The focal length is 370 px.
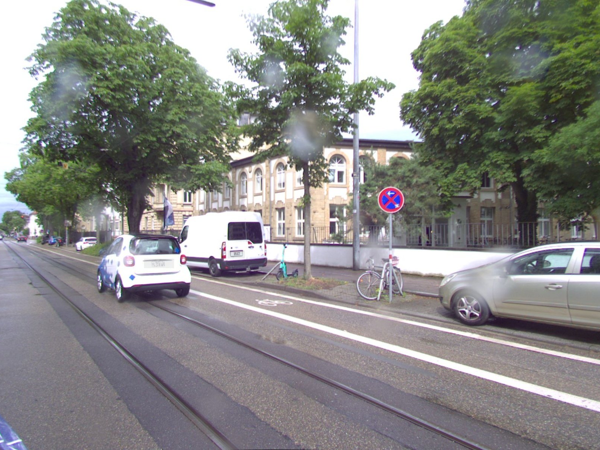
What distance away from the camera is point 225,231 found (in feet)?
45.2

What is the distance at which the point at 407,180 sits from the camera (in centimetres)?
2012

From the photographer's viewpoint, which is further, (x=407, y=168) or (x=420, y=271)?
(x=407, y=168)

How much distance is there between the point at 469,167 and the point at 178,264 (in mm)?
16623

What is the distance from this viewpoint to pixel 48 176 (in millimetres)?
46564

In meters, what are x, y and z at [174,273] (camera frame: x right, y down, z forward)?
(-2.60, 0.97, 7.65)

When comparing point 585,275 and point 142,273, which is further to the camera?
point 142,273

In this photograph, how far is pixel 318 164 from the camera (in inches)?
481

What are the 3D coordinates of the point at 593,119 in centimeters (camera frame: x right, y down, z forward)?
(1053, -367, 1404)

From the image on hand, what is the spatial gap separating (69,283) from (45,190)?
41924 mm

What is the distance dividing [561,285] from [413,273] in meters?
7.55

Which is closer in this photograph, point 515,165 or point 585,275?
point 585,275

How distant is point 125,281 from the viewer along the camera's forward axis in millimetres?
7766

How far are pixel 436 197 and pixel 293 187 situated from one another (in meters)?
11.3

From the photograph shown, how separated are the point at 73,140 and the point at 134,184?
5.22 metres

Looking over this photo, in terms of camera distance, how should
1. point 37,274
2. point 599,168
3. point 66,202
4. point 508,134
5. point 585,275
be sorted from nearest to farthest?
point 585,275, point 37,274, point 599,168, point 508,134, point 66,202

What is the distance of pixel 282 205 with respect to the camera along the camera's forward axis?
95.4 feet

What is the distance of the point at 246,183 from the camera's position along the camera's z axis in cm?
3374

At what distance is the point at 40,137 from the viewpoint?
23306 mm

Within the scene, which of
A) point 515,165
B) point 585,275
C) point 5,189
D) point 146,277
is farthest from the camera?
point 5,189

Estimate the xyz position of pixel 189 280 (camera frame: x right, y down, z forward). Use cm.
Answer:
(-235, 115, 782)

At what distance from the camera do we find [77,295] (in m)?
9.25

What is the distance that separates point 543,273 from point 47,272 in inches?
687
